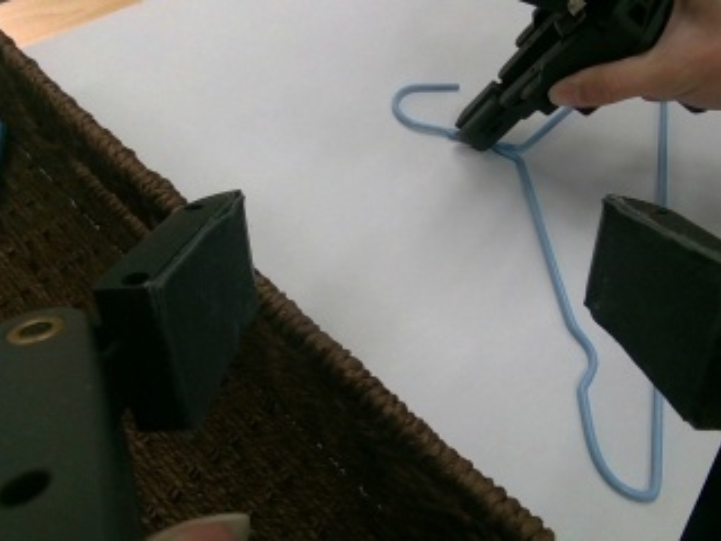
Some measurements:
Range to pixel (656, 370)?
around 3 inches
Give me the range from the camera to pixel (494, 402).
around 9 inches
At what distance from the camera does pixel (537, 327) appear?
around 10 inches
